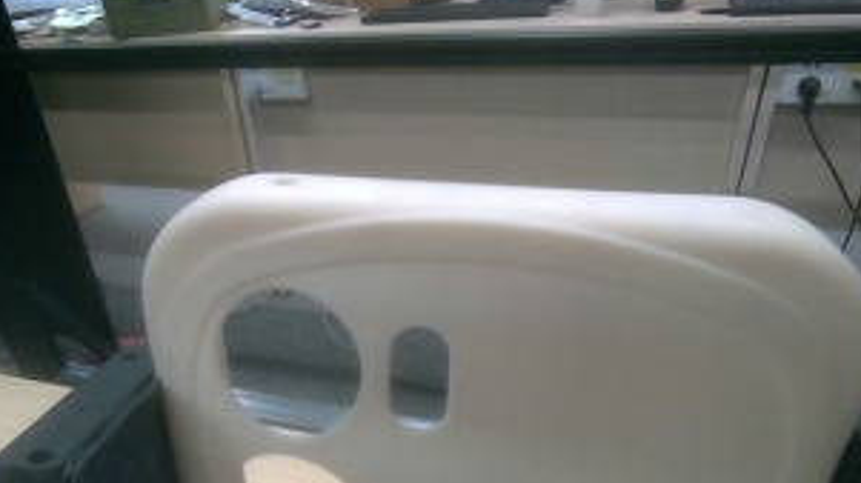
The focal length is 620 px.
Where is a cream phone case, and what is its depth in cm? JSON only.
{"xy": [502, 421], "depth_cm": 7.2}
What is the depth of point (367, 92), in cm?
147.1
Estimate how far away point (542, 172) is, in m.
1.439
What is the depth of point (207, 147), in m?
1.683
